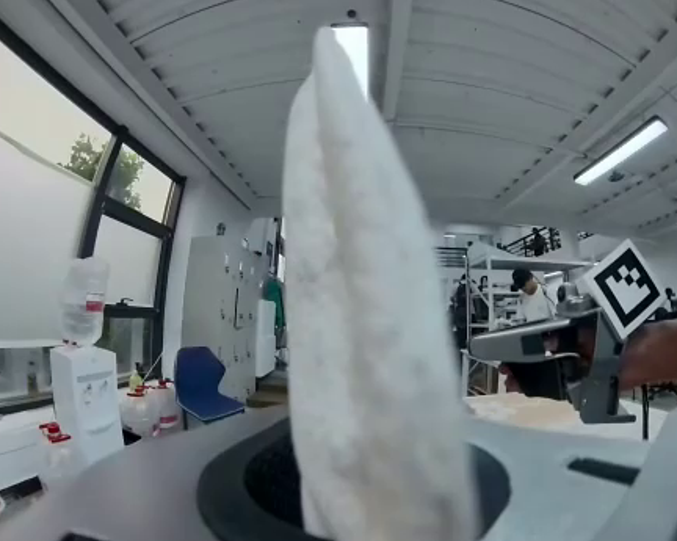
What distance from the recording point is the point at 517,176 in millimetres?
2603

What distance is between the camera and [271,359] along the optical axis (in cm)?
320.8

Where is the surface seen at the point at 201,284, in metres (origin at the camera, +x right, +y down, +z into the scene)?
(-1.336, 0.125, 2.135)

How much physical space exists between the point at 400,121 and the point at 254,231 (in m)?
2.775

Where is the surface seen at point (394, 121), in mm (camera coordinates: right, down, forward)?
(469, -1295, 1846)

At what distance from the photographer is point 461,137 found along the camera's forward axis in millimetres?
2128

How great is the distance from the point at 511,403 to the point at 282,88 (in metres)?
2.490

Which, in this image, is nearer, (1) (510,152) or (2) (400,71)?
(2) (400,71)

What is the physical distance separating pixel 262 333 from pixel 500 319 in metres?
3.126

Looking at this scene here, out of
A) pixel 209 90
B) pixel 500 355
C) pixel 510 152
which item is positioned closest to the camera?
pixel 500 355

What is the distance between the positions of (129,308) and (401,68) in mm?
2893

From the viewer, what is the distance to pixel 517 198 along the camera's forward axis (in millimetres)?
2765

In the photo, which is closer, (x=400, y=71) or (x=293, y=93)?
(x=400, y=71)

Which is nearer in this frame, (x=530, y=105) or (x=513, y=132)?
(x=530, y=105)

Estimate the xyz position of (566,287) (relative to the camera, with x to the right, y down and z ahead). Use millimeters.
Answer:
(245, 15, 193)

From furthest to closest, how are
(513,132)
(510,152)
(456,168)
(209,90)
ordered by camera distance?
(456,168) → (510,152) → (513,132) → (209,90)

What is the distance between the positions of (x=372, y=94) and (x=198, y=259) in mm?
2192

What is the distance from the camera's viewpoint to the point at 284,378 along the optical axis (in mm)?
3035

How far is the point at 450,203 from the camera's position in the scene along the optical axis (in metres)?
3.388

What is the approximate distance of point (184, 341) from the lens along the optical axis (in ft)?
6.665

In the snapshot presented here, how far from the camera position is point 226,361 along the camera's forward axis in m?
2.134

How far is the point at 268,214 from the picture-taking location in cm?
359.3

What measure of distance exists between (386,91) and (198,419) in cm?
265.3
